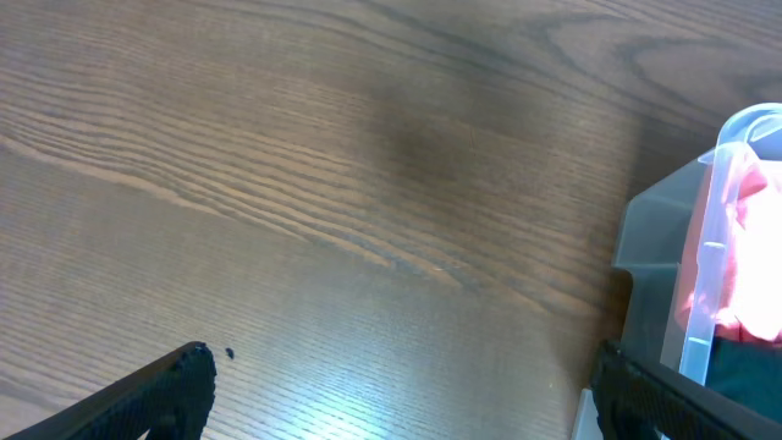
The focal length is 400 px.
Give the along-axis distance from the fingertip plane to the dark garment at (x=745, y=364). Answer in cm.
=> 7.3 cm
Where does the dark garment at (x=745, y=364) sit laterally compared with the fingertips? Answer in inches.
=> Right by 6.9 in
